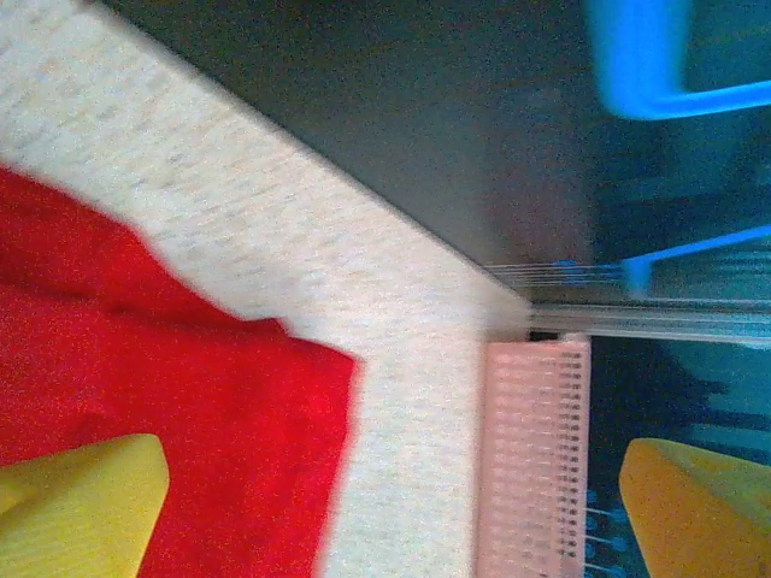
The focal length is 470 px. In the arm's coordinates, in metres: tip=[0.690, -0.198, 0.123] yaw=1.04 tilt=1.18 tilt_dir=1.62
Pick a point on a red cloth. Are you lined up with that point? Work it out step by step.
Red cloth: pixel (180, 396)
Spot straight below the gripper: (120, 415)
Gap right in the image ≈ 0.018 m
Gap up in the image ≈ 0.003 m
Image right, in the arm's axes = (cos(yaw), sin(yaw)) = (cos(1.04), sin(1.04)) = (0.506, 0.862)
Image up, in the arm's axes = (-sin(yaw), cos(yaw)) = (-0.862, 0.506)
Move = gap right × image right + gap up × image up = 0.018 × (0.506, 0.862) + 0.003 × (-0.862, 0.506) = (0.007, 0.017) m
Goal = tip + move = (0.690, -0.198) + (0.007, 0.017) = (0.697, -0.181) m
Length of the move = √(0.007² + 0.017²) = 0.018 m
Lined up (within 0.02 m)? 0.018 < 0.02, so yes
